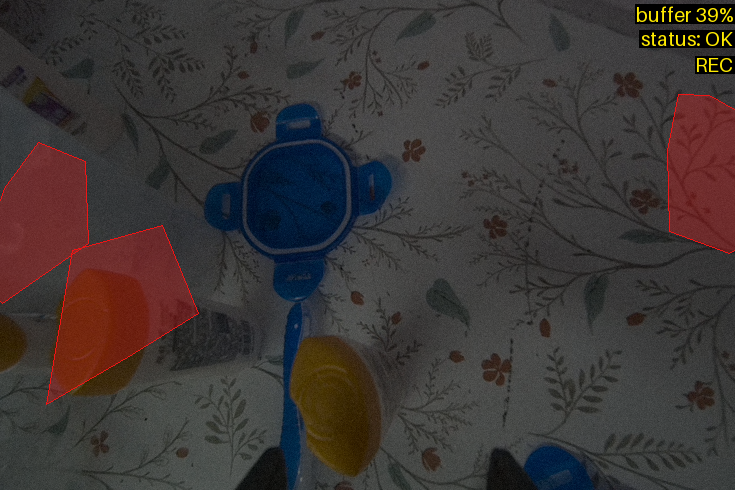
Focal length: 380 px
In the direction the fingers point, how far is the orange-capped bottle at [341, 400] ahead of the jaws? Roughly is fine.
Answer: 2cm.
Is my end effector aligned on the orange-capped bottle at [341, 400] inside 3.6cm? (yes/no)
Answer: Yes.
